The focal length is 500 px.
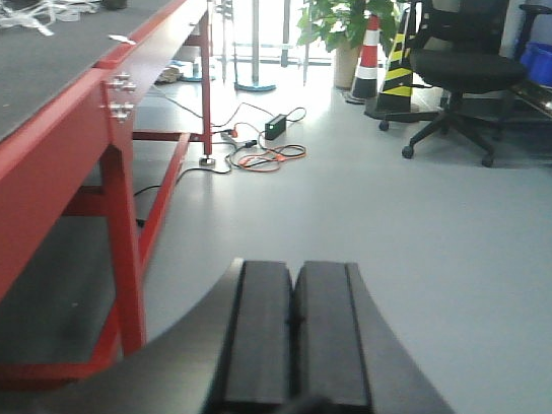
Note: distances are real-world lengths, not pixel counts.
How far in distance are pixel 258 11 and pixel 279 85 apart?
0.51 meters

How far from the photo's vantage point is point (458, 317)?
144.4 centimetres

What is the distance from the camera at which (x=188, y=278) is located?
4.964 ft

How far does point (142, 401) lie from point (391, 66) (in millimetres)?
2965

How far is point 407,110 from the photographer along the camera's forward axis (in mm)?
2908

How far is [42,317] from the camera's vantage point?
1.33 meters

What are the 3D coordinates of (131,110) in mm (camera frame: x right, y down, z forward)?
(-240, -162, 837)

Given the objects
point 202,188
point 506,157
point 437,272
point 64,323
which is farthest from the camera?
point 506,157

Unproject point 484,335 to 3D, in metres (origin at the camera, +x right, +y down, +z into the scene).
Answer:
(0.569, 0.350, 1.386)

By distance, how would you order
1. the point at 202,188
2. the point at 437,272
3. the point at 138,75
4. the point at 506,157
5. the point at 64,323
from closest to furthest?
the point at 138,75, the point at 64,323, the point at 437,272, the point at 202,188, the point at 506,157

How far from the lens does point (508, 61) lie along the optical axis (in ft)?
7.70

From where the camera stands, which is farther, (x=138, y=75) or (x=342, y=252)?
(x=342, y=252)

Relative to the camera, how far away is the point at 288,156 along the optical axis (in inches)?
92.42

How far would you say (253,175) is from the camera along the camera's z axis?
2.17 meters

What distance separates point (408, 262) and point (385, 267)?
0.10 m

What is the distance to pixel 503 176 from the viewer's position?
232.1cm

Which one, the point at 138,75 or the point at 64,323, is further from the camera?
the point at 64,323

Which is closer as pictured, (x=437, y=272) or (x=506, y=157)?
(x=437, y=272)

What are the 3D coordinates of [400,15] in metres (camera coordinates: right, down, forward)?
(0.769, -1.184, 3.069)

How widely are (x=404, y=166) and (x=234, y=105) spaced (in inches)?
44.45

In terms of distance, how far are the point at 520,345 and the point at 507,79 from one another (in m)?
1.33

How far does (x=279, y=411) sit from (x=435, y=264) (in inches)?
66.07

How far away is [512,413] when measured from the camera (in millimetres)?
1171
